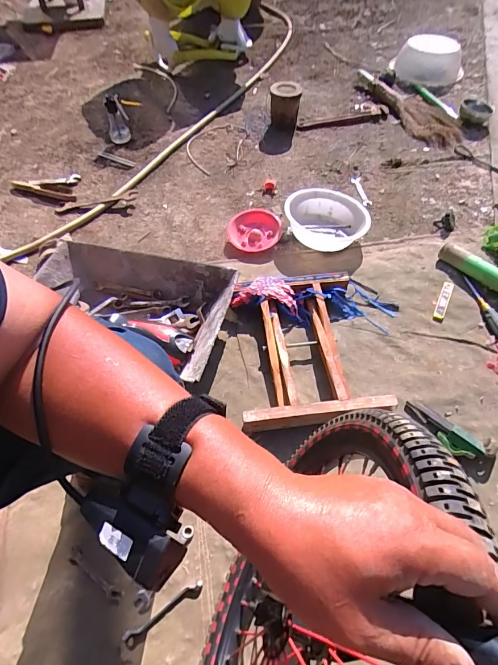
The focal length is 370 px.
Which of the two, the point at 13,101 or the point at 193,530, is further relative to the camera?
the point at 13,101

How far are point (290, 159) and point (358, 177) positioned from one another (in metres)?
0.261

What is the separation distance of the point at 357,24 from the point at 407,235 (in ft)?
4.466

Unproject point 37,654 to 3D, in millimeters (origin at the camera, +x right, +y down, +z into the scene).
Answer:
(-329, 500, 578)

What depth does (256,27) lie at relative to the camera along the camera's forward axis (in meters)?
2.149

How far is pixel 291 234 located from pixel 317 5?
155.1 cm

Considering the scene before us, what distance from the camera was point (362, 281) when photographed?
3.315ft

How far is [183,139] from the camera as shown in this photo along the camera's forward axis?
151.6 cm

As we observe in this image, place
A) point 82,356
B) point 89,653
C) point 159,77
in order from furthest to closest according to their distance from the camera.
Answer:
point 159,77
point 89,653
point 82,356

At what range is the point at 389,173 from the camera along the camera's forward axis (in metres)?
1.287

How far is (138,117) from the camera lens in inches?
63.24

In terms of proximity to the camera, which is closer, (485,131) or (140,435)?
(140,435)

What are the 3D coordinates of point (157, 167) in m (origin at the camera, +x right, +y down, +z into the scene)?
(-0.346, -0.619, 1.398)

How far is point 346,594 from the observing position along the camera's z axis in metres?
0.177

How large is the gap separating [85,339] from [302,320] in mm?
716

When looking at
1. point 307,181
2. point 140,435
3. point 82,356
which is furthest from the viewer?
point 307,181

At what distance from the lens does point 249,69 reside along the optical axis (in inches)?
71.93

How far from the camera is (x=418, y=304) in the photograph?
3.142 feet

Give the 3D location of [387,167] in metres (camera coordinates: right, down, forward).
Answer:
(0.485, -0.576, 1.301)

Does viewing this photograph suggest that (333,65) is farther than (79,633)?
Yes

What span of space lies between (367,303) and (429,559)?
0.844 meters

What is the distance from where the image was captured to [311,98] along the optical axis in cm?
156.1

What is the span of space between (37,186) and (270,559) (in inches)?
58.76
